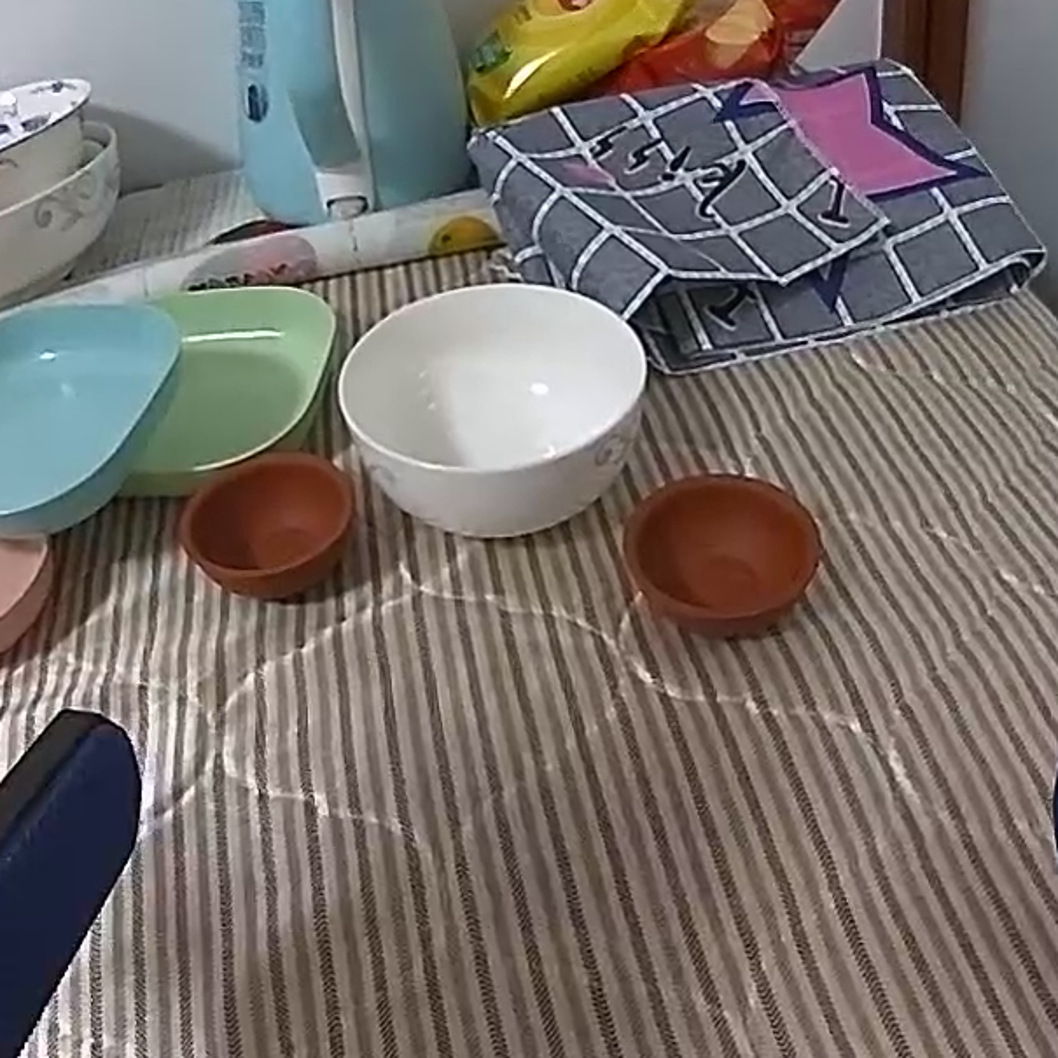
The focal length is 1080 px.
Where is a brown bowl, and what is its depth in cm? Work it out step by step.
Location: (717, 553)
Endpoints: (625, 555), (821, 555)
Size in the image = 821 - 625 = 196 px
Real size ≈ 7.1 cm
Distance = focal length · real size / size in the image = 1080 · 7.1 / 196 = 39.1 cm
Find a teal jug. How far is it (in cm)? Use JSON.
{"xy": [348, 72], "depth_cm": 55.6}
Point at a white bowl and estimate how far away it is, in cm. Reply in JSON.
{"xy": [485, 403], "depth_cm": 46.4}
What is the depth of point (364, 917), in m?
0.305
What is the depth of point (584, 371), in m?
0.452
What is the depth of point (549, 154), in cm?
55.9
